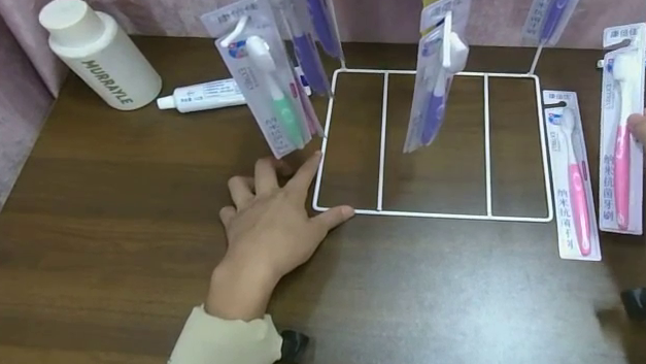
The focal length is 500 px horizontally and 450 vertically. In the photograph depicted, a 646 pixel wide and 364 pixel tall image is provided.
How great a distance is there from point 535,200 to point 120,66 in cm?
49.3

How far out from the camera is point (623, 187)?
1.460 feet

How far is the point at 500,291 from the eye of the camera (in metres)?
0.488

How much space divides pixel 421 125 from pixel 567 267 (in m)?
0.225

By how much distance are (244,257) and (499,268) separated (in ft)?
0.821

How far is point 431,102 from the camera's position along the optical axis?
0.394 meters

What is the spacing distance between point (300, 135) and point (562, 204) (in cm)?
29.0

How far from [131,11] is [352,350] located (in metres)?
0.532

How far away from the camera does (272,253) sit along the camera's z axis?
441 mm

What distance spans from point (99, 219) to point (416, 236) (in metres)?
0.346

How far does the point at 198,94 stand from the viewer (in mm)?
616

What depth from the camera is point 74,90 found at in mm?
669

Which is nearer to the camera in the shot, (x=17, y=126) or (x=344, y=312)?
(x=344, y=312)

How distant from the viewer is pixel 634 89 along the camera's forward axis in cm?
43.8

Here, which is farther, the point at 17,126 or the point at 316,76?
the point at 17,126

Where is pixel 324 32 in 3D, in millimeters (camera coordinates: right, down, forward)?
(1, -169, 498)

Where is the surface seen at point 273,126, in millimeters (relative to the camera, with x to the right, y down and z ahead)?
(-42, -54, 438)

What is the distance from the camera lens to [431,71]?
13.98 inches

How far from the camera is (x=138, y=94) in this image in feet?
2.086

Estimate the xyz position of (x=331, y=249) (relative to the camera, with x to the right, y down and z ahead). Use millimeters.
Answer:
(11, 77, 536)
